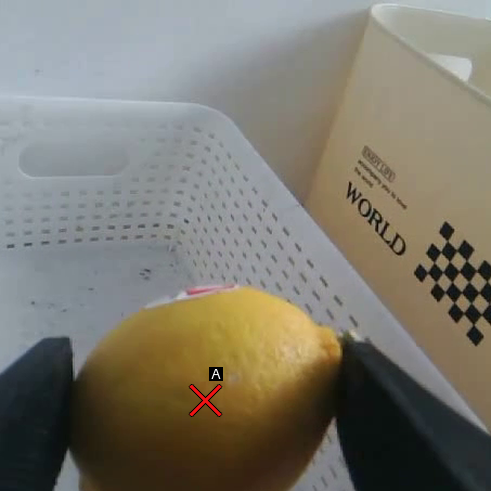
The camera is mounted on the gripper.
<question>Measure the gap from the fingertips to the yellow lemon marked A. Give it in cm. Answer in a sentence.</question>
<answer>The fingertips are 2.6 cm from the yellow lemon marked A.</answer>
